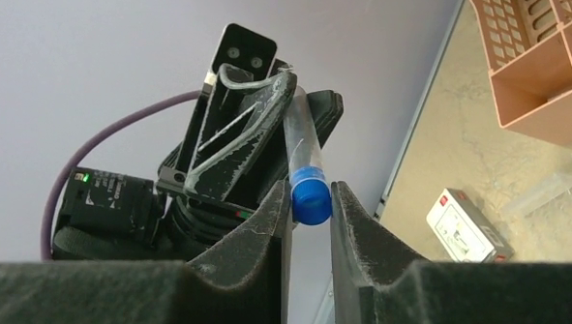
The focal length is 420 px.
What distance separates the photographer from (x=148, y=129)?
621 millimetres

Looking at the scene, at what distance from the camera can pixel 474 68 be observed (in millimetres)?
565

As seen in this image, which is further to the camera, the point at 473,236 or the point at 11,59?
the point at 11,59

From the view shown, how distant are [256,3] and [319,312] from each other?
0.589 metres

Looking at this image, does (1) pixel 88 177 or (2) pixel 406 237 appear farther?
(2) pixel 406 237

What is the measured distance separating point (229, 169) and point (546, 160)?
15.23 inches

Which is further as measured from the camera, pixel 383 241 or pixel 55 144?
pixel 55 144

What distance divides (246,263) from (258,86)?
14.8 cm

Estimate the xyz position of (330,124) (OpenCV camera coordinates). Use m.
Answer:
(0.019, -0.016, 0.180)

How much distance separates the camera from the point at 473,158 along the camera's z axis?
0.536m

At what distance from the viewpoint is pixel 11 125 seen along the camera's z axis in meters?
0.575

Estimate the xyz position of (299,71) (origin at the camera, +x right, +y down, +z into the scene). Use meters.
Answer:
(0.022, -0.141, 0.647)

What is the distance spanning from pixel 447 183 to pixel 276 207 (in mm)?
513

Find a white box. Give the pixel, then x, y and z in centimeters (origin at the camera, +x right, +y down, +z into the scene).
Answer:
(467, 226), at (21.4, 7.6, 48.1)

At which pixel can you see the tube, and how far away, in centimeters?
(304, 144), 15.7 centimeters

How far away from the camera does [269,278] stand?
0.246ft

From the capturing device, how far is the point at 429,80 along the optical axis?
0.689 m

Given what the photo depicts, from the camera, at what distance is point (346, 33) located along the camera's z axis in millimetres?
644

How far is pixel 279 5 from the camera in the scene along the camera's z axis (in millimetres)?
604
